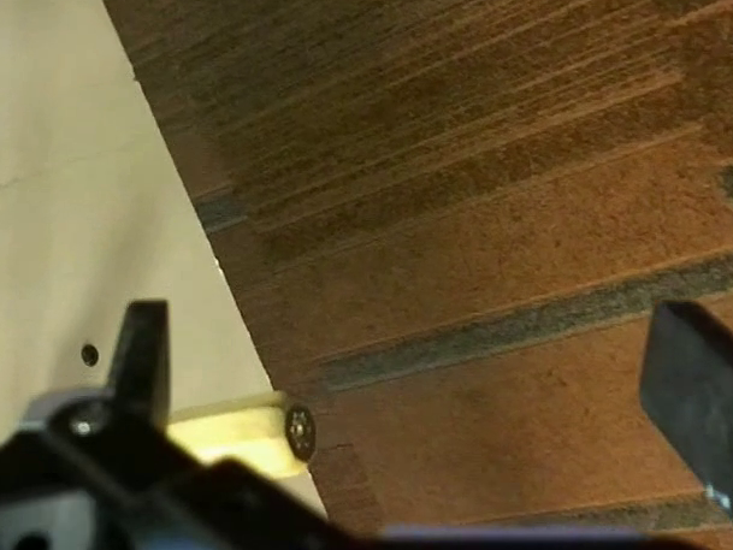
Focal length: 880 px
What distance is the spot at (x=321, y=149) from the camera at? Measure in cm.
Roughly 142.4 centimeters
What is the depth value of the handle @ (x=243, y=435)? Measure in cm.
Roughly 38.4 centimeters
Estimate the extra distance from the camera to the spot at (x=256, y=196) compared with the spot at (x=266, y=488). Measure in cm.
Roughly 139.1 centimeters
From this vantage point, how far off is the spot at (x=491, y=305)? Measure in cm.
Roughly 144.7 centimeters
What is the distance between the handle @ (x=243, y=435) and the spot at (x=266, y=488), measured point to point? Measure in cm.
Roughly 29.5 centimeters
